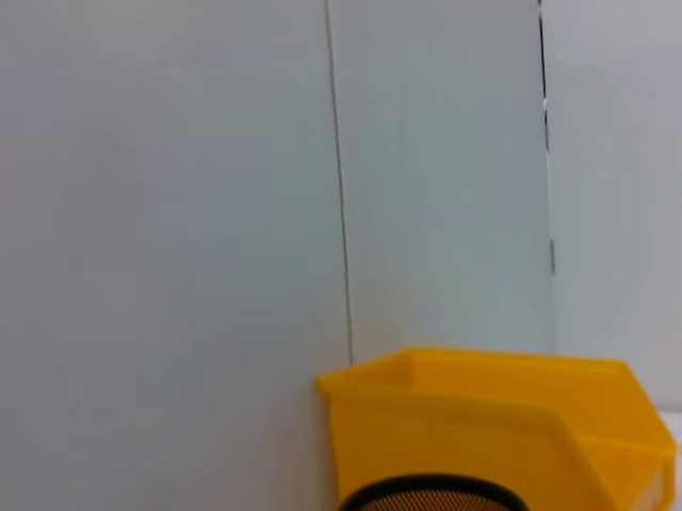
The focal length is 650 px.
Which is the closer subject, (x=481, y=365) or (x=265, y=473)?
(x=265, y=473)

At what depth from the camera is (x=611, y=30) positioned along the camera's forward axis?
757mm

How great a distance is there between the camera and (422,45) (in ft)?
2.014

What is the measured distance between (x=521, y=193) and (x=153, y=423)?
53.2 cm

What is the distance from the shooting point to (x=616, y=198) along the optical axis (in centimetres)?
77.2

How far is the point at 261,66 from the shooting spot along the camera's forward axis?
460 mm

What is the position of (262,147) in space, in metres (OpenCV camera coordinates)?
(-0.050, -0.079, 0.460)

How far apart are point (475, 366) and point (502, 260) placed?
219 millimetres

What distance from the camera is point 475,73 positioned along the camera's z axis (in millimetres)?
690

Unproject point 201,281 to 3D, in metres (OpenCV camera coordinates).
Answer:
(-0.084, 0.015, 0.417)

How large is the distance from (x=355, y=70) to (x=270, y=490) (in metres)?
0.335

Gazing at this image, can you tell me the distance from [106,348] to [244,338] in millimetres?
102

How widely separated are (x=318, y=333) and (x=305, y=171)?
4.91 inches

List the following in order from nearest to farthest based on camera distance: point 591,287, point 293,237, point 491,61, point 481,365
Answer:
1. point 293,237
2. point 481,365
3. point 491,61
4. point 591,287

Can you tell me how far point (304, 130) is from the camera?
0.492 m

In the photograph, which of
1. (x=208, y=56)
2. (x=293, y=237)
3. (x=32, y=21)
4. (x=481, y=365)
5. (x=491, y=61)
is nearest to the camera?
(x=32, y=21)

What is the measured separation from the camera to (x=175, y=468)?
40.0 centimetres

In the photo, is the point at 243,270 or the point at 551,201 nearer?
the point at 243,270

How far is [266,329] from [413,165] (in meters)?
0.232

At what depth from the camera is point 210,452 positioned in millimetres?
420

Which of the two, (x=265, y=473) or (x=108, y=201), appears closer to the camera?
(x=108, y=201)

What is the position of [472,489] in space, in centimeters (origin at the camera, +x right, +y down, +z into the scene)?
(6.8, 11.3, 31.8)

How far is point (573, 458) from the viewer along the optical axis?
36.9 cm
